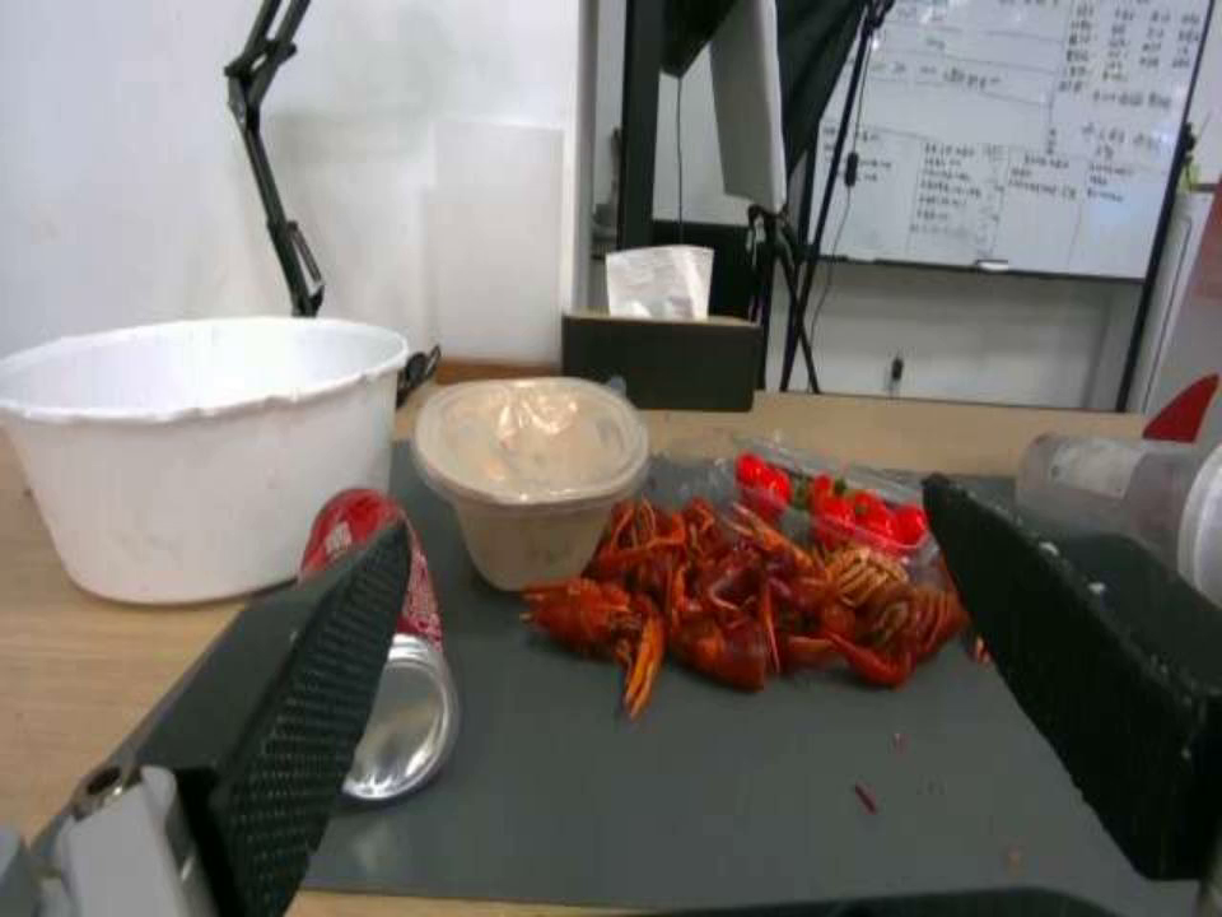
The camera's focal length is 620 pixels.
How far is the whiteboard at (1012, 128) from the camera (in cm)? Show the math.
Actual size ≈ 131.0 cm
Edge pixels: (852, 116), (1178, 141)
Size in pixels = √((1178 − 852)² + (141 − 116)²) = 327 px
Distance = focal length × actual size / size in pixels = 620 × 131.0 / 327 = 248.4 cm
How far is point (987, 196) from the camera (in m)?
2.435
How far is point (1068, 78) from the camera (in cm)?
234.0
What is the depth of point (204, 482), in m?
0.322
